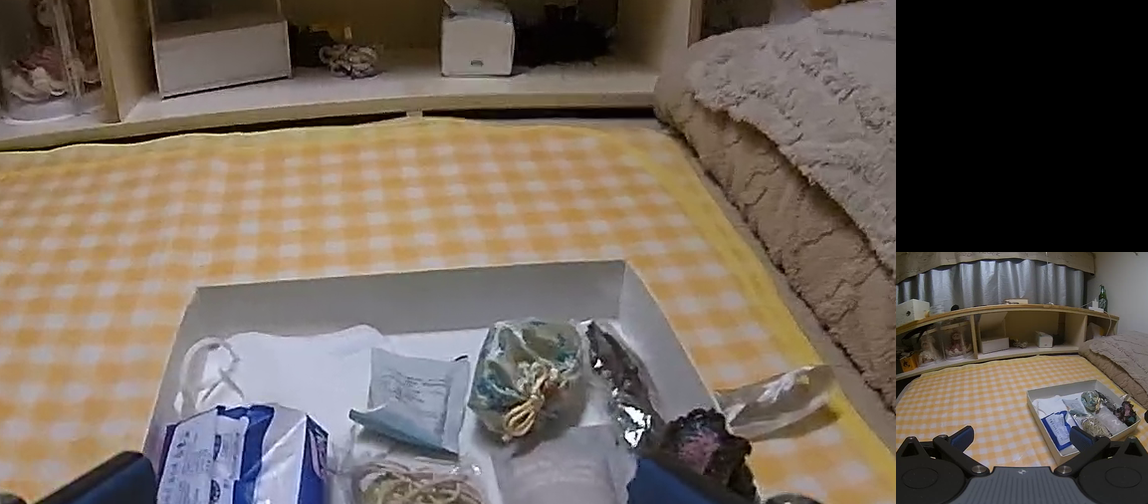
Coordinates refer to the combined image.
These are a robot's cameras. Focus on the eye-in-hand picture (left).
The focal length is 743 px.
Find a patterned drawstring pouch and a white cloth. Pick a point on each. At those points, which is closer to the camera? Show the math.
Patterned drawstring pouch: at (530, 371), depth ≈ 42.7 cm
White cloth: at (287, 361), depth ≈ 51.5 cm
Compare the depths: 42.7 < 51.5
Closer to the camera: patterned drawstring pouch
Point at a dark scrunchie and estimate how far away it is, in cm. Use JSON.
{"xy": [704, 446], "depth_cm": 34.5}
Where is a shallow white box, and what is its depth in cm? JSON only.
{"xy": [416, 281], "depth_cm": 52.4}
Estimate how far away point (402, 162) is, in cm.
75.1
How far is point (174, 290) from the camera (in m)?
0.59
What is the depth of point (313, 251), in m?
0.63
